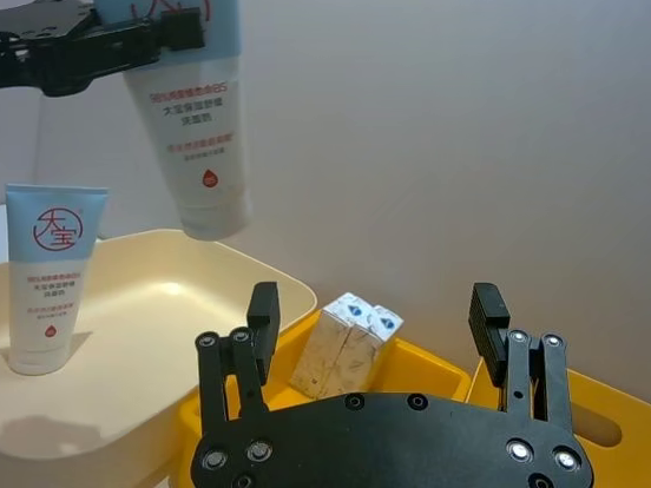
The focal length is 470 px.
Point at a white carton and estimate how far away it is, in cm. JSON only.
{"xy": [349, 311], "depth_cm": 47.0}
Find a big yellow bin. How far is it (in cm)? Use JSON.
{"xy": [637, 446], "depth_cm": 42.4}
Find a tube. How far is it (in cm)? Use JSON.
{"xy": [53, 222], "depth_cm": 39.2}
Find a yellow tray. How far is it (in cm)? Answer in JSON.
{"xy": [409, 369], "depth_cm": 49.6}
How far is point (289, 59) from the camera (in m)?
0.540
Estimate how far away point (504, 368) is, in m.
0.144
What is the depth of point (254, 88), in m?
0.566
